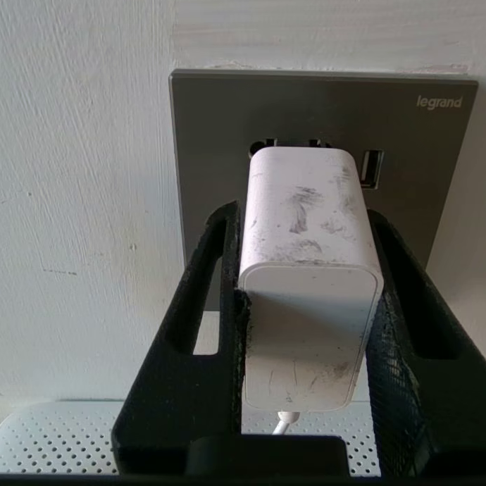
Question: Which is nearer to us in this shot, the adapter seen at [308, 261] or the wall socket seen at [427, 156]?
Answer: the adapter

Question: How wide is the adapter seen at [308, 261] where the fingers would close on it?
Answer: 1.2 in

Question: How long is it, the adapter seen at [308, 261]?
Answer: 2.8 in

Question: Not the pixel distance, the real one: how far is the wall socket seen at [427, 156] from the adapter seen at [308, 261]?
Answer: 2.8 in

